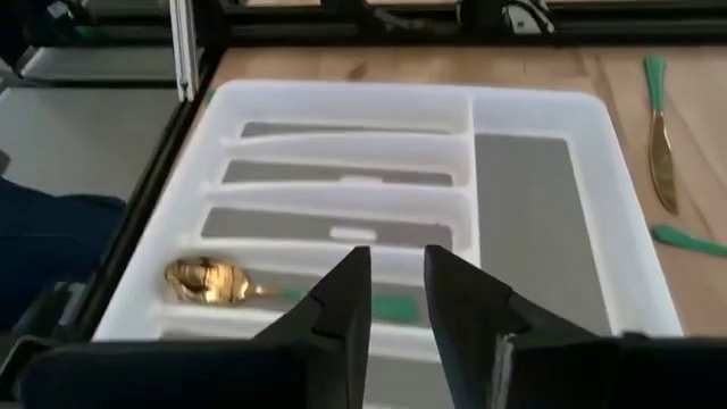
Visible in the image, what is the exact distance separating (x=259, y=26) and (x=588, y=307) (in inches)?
20.33

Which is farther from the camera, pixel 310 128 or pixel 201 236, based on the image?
pixel 310 128

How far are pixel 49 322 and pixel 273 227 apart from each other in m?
0.18

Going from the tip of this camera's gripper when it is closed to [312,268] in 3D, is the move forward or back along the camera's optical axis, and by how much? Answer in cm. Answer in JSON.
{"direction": "forward", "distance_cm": 21.5}

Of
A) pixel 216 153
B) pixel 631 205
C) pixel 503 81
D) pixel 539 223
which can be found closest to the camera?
pixel 631 205

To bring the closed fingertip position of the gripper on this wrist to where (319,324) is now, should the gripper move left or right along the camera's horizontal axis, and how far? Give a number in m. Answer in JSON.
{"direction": "left", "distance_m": 0.018}

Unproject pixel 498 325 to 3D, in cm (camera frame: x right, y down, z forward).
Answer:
(2.3, 2.1, 6.3)

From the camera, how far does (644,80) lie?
0.44 meters

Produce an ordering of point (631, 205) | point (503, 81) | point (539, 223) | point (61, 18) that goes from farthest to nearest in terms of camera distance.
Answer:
point (61, 18), point (503, 81), point (539, 223), point (631, 205)

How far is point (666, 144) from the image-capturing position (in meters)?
0.39

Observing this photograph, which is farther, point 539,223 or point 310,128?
point 310,128

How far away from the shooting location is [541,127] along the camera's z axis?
1.310 feet

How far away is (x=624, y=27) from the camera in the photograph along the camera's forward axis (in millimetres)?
480

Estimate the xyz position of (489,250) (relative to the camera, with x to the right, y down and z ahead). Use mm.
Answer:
(111, 40, 325)

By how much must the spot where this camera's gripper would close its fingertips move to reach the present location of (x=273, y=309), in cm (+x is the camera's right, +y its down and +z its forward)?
(-8.4, 6.7, 19.1)

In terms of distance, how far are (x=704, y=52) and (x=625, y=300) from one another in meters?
0.40

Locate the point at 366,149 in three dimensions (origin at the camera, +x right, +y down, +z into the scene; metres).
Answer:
(0.003, -0.058, 0.383)

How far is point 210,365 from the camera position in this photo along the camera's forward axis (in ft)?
0.11

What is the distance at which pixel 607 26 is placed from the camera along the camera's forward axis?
18.94 inches

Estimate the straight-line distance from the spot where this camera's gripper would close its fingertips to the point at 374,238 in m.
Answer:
0.23

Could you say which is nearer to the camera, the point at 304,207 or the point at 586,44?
the point at 304,207

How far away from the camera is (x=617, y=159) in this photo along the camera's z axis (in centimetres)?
30.8

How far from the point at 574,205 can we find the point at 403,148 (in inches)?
6.69

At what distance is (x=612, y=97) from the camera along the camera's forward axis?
42.9cm

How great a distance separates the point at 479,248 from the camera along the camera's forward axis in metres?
0.33

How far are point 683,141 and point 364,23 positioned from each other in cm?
38.8

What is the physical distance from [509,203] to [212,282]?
27.3 centimetres
